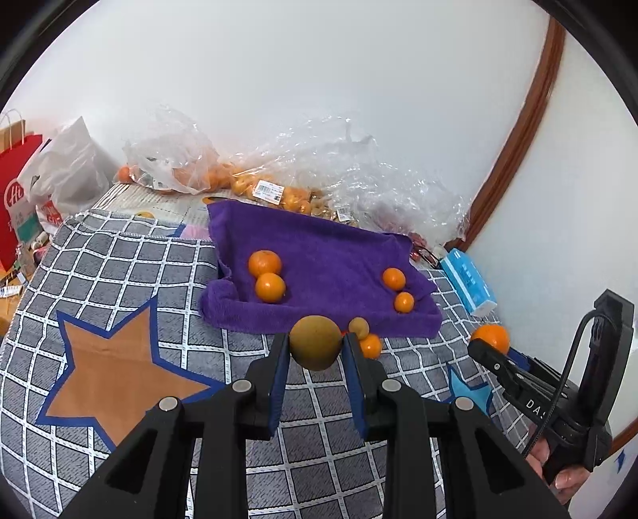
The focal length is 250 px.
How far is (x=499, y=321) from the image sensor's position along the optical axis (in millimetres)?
519

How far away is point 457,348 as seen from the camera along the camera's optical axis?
350 mm

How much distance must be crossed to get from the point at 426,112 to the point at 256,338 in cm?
62.0

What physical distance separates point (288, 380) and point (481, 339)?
7.37 inches

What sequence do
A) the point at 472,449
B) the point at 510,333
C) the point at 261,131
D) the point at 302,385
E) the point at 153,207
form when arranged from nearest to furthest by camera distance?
the point at 472,449 → the point at 302,385 → the point at 153,207 → the point at 261,131 → the point at 510,333

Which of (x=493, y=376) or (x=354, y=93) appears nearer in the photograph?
(x=493, y=376)

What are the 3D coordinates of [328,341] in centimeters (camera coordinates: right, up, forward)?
(0.6, -3.0, 11.2)

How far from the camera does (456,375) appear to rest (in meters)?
0.311

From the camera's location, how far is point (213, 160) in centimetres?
39.4

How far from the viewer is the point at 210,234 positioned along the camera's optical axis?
0.284 metres

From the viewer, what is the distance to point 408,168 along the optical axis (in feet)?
1.862

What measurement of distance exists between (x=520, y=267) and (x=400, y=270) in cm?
44.9

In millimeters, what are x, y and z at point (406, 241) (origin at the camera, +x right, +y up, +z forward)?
(199, 77, 503)

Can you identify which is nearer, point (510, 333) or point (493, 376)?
point (493, 376)

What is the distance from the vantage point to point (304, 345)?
0.364ft

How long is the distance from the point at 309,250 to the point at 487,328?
0.935 ft

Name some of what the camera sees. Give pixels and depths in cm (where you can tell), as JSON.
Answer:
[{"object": "white bag", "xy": [66, 168]}, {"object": "brown-green kiwi", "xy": [315, 342], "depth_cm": 11.0}]

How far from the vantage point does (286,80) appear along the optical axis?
1.248 ft
